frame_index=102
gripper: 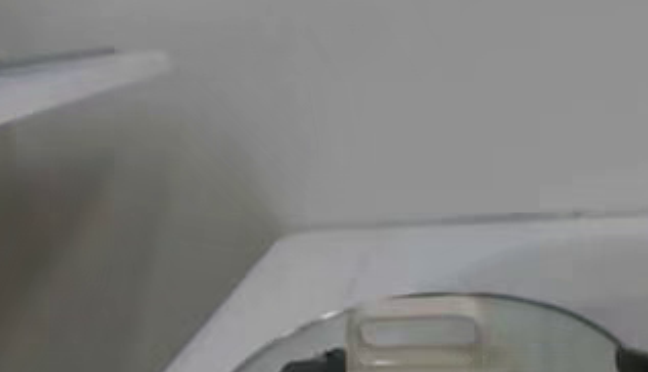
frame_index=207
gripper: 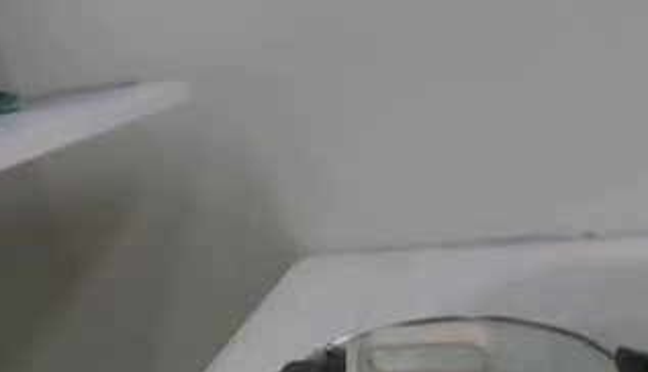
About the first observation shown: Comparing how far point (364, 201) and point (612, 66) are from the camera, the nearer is point (612, 66).
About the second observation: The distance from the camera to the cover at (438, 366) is 41.3 centimeters.
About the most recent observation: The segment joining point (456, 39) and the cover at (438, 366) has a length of 36.6 centimeters.
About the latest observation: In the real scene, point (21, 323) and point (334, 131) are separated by 47.8 centimeters, point to point.
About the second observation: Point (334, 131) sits 72.8 centimeters from the camera.
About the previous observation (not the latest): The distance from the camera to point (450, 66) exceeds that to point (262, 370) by 18.2 centimeters.
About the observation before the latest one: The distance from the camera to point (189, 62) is 73.9 centimeters.
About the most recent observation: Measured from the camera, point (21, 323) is 90.5 centimeters away.
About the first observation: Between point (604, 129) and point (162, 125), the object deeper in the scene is point (162, 125).
